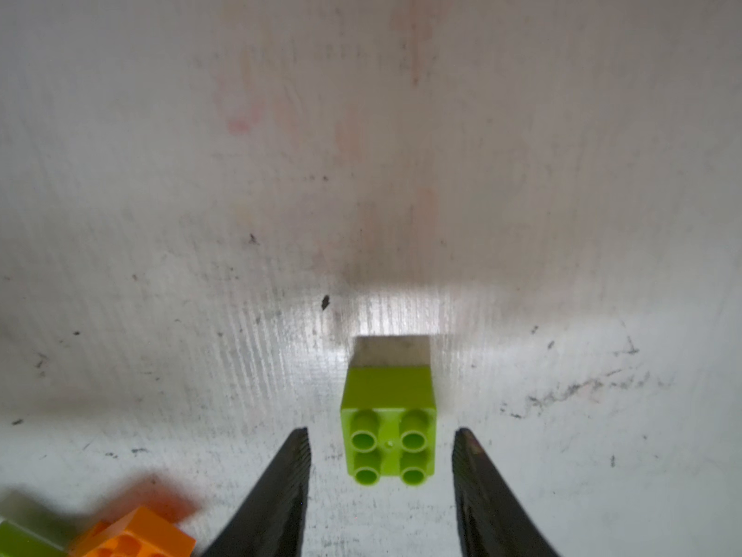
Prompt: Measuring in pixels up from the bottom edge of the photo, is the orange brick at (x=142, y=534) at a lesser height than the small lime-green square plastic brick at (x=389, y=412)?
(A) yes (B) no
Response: A

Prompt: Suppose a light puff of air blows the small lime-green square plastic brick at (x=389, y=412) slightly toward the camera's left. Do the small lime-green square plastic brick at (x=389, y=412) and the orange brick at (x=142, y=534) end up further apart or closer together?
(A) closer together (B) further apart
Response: A

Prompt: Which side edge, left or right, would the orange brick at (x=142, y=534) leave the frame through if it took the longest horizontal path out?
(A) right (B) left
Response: A

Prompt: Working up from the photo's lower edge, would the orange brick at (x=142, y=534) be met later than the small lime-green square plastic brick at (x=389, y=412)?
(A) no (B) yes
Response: A

